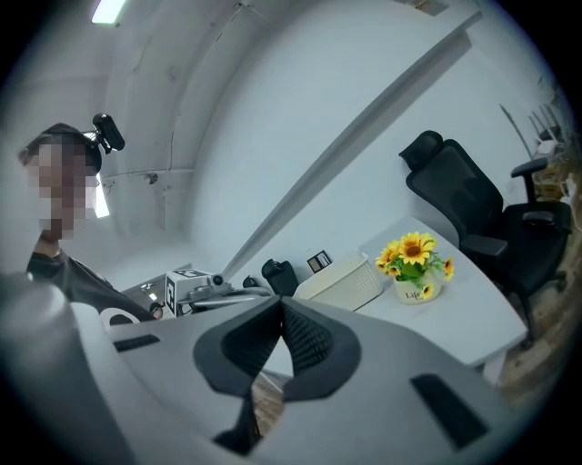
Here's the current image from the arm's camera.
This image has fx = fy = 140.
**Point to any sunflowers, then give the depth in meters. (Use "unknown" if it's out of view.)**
(x=415, y=260), 0.22 m

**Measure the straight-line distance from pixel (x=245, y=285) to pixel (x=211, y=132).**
2.10 m

